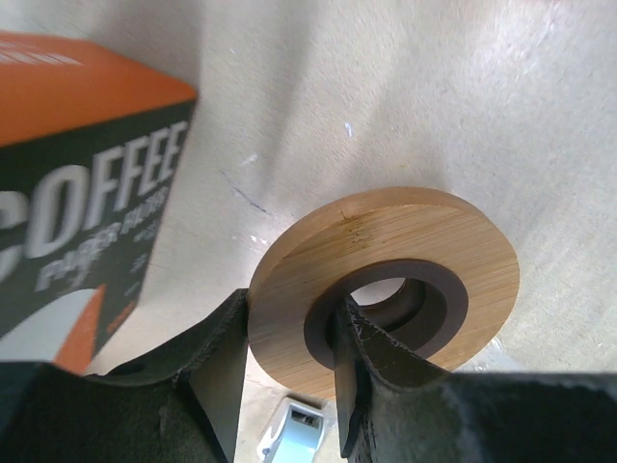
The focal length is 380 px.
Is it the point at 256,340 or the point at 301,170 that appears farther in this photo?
the point at 301,170

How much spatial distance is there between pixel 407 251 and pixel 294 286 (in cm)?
3.8

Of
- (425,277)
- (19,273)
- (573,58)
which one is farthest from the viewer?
(573,58)

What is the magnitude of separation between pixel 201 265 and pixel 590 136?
0.196 metres

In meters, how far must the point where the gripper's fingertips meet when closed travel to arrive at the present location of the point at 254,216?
0.058

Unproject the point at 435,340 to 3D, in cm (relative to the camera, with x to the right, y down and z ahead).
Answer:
(4.7, 4.1, 14.5)

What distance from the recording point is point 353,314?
0.113m

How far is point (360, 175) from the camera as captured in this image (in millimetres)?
177

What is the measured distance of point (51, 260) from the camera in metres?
0.106

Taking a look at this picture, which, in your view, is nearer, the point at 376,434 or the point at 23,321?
the point at 376,434

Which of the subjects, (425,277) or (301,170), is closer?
(425,277)

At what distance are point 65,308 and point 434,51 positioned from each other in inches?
6.74

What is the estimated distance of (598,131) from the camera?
161 millimetres

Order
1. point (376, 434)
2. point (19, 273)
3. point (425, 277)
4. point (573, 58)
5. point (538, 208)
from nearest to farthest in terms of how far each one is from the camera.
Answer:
point (376, 434) → point (19, 273) → point (425, 277) → point (573, 58) → point (538, 208)

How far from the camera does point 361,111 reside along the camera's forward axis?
0.165 metres

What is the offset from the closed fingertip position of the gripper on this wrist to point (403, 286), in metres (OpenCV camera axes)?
(0.047, -0.003, 0.012)

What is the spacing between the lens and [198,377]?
7.1cm

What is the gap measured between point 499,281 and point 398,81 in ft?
0.297

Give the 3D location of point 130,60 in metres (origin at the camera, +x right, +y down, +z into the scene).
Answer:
(-0.078, -0.074, 0.158)

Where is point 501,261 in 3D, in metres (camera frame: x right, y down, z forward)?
(0.065, 0.009, 0.128)

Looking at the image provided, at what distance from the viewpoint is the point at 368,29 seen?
5.94 inches

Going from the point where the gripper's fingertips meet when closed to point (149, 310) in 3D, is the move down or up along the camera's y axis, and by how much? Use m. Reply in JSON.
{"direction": "down", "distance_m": 0.020}

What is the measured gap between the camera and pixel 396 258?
12.0 cm

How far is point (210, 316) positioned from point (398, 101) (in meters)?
0.118

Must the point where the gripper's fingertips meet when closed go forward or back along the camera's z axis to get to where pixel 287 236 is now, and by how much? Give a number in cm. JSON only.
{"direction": "back", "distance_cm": 2.9}

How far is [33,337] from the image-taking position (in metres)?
0.118

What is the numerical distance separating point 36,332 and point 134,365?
6.7cm
